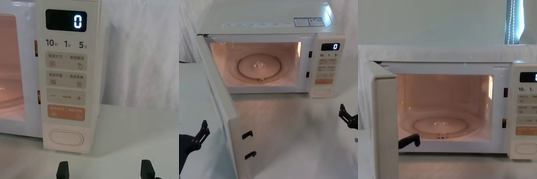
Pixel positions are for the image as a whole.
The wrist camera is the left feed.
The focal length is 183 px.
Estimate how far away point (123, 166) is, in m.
0.310
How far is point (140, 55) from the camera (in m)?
0.557
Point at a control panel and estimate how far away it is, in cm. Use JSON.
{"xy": [66, 136], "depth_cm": 29.8}
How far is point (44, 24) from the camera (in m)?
0.232
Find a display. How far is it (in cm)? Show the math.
Pixel: (79, 21)
Edges: (46, 19), (86, 21)
Span in the image = sqrt((86 - 46)^2 + (21 - 19)^2) = 40 px
Physical span: about 5.1 cm
Depth = focal length * physical span / span in the image = 183 * 5.1 / 40 = 23.3 cm
